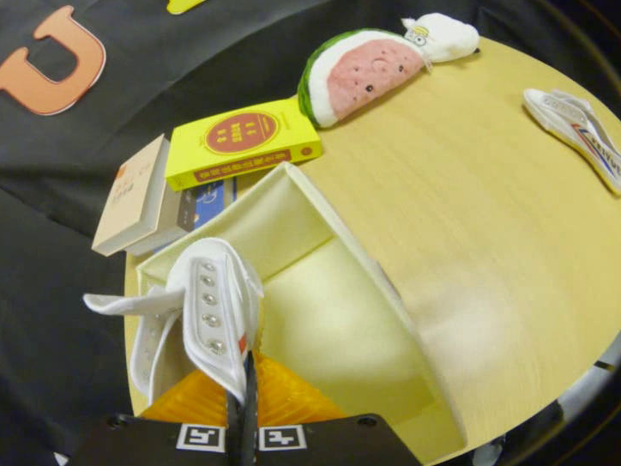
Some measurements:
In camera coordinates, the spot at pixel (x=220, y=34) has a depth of 17.9 in.
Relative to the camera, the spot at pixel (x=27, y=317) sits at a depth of 14.6 in.
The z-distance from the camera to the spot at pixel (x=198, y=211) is 16.7 in.
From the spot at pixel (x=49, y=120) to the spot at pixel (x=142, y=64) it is 11.9 in.
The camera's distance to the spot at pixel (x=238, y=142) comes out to 16.4 in.
